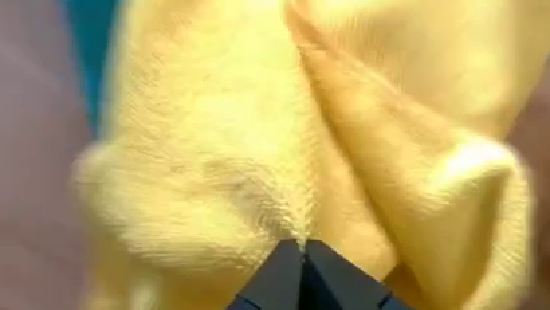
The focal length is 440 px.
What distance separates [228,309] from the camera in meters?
0.068

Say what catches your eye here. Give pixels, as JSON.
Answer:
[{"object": "yellow towel", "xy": [231, 144]}]

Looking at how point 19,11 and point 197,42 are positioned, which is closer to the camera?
point 197,42

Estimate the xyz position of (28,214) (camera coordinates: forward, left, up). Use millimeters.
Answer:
(181, 105, -25)

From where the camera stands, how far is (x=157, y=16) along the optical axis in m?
0.151

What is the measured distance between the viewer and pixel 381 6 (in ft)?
0.539

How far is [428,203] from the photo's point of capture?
0.140 metres

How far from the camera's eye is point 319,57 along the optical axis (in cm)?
15.2

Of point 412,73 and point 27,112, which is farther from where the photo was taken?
point 27,112

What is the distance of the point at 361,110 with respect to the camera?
150mm

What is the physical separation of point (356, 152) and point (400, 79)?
3.3 centimetres

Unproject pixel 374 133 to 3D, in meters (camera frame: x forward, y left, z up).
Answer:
(0.148, -0.033, 0.007)

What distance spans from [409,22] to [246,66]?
6.5cm

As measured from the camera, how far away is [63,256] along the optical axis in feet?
0.596

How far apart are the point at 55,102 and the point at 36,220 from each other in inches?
2.01

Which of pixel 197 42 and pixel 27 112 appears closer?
pixel 197 42

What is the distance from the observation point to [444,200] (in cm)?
14.0

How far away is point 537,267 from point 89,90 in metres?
0.215
